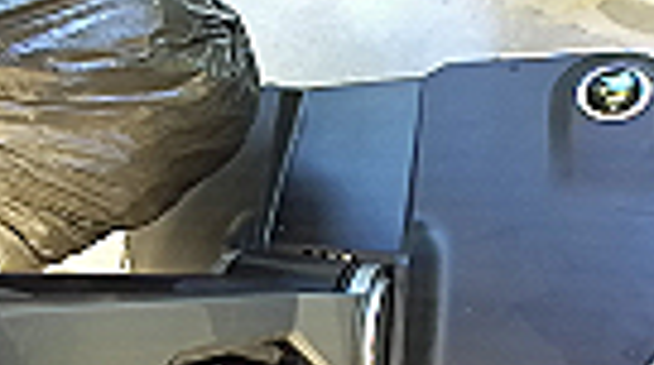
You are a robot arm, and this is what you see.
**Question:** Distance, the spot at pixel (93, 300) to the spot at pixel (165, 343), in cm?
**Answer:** 4 cm

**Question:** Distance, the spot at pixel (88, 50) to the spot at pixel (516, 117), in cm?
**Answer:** 38 cm

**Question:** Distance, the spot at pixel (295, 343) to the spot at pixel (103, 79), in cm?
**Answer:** 24 cm

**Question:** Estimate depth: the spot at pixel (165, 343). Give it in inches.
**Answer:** 8 in

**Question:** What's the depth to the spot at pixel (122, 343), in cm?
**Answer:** 18 cm

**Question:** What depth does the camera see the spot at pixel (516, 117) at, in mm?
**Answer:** 436 mm

